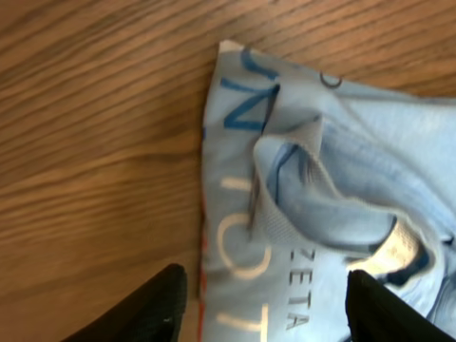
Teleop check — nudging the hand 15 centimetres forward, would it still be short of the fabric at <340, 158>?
No.
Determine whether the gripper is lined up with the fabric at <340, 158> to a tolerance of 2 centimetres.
No.
